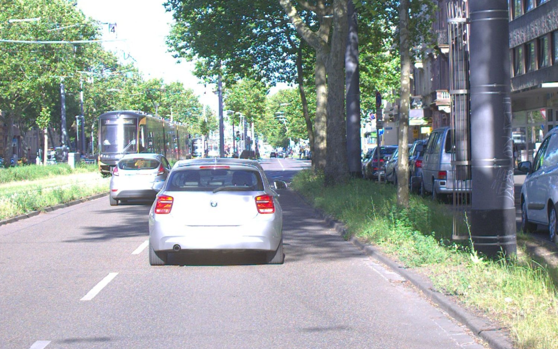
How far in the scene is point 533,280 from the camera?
1321 cm

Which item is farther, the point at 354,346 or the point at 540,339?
the point at 354,346

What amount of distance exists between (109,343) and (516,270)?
4.73 metres

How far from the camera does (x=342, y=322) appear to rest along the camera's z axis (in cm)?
1139

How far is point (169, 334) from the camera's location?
1096cm

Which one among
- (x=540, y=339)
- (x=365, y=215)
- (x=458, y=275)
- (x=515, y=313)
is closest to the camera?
(x=540, y=339)

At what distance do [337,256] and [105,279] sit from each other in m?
4.16

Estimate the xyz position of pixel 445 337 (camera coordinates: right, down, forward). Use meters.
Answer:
(1.35, 1.32, 10.54)

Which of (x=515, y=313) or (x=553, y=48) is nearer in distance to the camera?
(x=515, y=313)

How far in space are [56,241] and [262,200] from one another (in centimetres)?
670

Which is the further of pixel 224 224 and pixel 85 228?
pixel 85 228

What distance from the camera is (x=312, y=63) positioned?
63.9 metres

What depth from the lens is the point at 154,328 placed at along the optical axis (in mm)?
11238

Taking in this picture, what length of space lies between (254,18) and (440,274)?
48933 mm

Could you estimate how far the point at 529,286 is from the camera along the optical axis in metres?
12.5

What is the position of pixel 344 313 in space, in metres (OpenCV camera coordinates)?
(0.61, 1.29, 12.09)

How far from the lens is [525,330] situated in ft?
31.5

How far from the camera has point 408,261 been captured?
643 inches

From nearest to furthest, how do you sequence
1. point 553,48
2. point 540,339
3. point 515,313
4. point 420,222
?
1. point 540,339
2. point 515,313
3. point 420,222
4. point 553,48

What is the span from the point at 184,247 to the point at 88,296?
2700 mm

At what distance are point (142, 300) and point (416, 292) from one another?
2.91 metres

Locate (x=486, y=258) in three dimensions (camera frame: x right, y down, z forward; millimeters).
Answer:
(2449, 986, 15334)

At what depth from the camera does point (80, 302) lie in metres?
13.1
